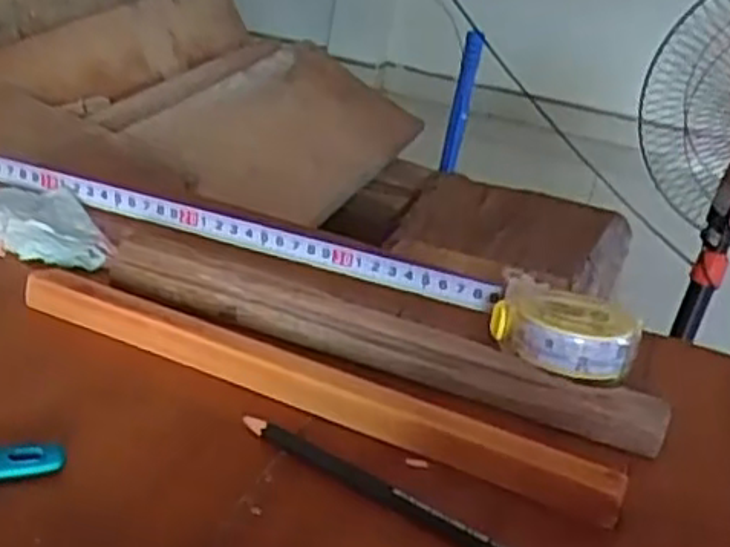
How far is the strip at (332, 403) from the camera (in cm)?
40.8
